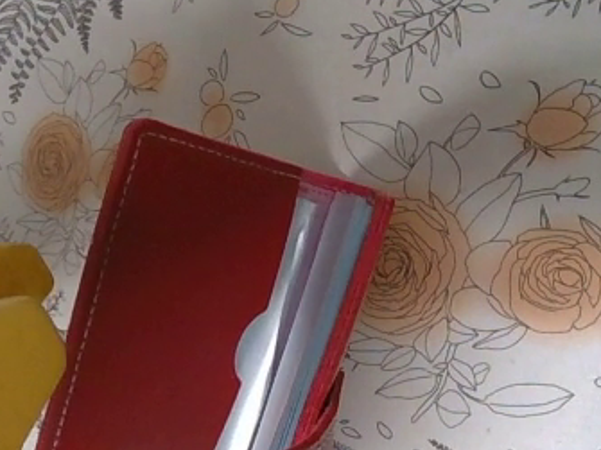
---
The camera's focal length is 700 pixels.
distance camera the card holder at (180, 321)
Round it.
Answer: The depth is 18 centimeters.
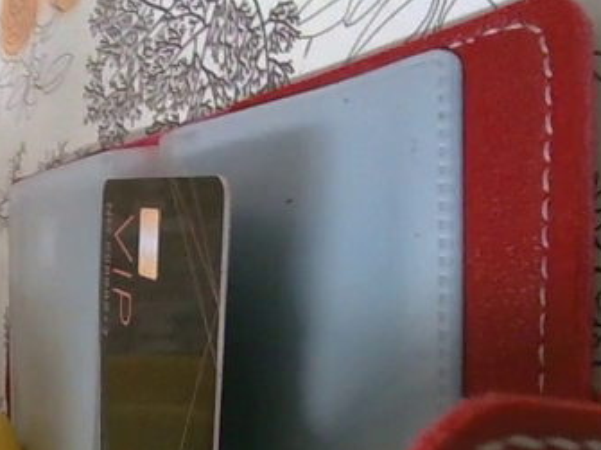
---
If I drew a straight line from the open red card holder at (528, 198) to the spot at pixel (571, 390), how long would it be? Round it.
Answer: approx 2 centimeters
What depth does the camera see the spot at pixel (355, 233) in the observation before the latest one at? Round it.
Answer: Close to 20 centimeters.
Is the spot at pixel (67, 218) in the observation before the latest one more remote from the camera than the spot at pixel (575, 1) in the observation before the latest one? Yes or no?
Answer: Yes.
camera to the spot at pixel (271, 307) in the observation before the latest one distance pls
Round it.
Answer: 20 centimeters from the camera.
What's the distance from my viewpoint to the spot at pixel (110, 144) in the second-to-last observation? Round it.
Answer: About 26 centimeters from the camera.
